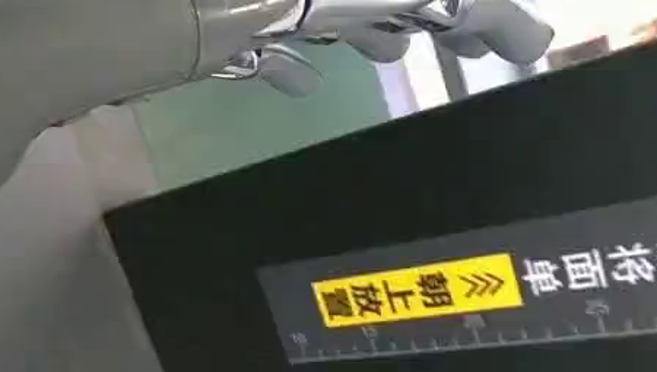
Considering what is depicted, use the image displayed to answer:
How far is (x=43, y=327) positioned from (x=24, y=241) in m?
0.044

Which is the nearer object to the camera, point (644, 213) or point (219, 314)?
point (644, 213)

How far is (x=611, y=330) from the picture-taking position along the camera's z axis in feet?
0.779

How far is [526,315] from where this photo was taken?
25.4 centimetres

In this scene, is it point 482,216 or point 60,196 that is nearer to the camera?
point 482,216

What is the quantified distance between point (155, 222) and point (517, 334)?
20.3cm

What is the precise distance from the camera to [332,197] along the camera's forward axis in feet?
0.956

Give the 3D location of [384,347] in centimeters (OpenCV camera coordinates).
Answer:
(2.7, 7.7, 29.2)

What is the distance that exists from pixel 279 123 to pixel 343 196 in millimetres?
269

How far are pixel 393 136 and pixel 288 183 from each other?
0.198ft

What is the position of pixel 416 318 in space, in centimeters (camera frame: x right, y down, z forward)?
(4.1, 6.1, 28.1)

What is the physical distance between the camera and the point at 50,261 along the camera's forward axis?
0.339 m

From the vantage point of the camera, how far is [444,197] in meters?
0.263

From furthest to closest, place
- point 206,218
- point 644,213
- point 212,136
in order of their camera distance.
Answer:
point 212,136, point 206,218, point 644,213

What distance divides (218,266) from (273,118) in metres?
0.231

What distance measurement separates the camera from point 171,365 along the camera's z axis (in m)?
0.369

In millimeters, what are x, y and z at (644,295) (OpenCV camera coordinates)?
(123, 43, 229)

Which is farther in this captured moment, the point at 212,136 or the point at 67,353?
the point at 212,136

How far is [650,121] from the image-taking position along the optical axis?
0.713 ft

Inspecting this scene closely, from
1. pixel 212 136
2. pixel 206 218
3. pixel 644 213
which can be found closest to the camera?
pixel 644 213

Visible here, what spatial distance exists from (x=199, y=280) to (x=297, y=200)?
0.265 ft

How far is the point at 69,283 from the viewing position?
0.346 meters

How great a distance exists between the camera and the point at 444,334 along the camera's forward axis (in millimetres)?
275
